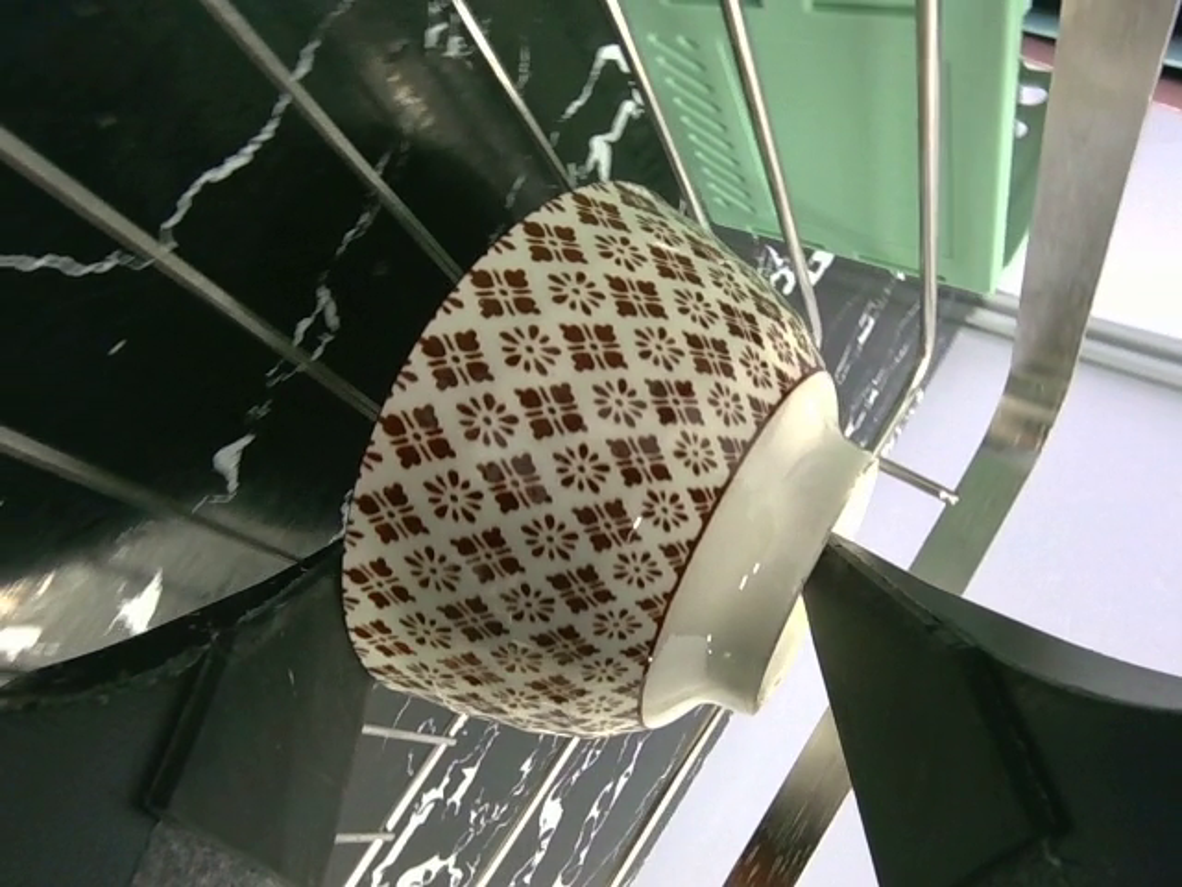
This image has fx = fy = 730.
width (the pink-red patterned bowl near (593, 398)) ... 70 mm
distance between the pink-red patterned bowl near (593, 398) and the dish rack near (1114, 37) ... 91 mm
